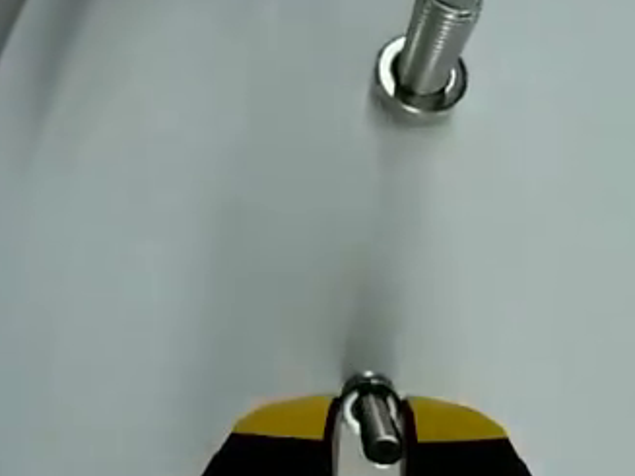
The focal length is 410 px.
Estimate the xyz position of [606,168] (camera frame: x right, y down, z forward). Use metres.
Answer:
(0.129, -0.030, 0.150)

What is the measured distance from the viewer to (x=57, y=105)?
16.9 cm

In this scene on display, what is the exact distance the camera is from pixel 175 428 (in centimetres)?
14.5

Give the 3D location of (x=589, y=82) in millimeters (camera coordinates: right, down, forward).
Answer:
(129, -74, 156)

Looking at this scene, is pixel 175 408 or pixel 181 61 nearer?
pixel 175 408

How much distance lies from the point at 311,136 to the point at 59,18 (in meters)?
0.173

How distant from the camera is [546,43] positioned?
16.0cm

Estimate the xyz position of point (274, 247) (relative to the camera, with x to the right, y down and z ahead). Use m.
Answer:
(-0.016, 0.004, 0.153)

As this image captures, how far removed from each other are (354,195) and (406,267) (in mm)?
33

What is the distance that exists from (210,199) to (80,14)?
0.469 feet

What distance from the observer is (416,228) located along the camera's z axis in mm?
151

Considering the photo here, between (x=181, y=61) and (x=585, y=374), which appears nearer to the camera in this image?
(x=585, y=374)

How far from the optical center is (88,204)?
16.0 centimetres

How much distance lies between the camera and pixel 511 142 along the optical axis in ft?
0.504

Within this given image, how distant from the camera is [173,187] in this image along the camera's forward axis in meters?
0.159

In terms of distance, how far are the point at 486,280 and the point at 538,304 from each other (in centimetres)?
2.5

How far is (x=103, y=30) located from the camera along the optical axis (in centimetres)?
17.4

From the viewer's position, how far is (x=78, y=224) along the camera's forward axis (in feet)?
0.523

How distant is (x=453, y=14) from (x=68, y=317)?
7.21 inches

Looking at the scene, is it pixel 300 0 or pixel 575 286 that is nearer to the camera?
pixel 575 286

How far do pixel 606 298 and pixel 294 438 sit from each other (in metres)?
0.142
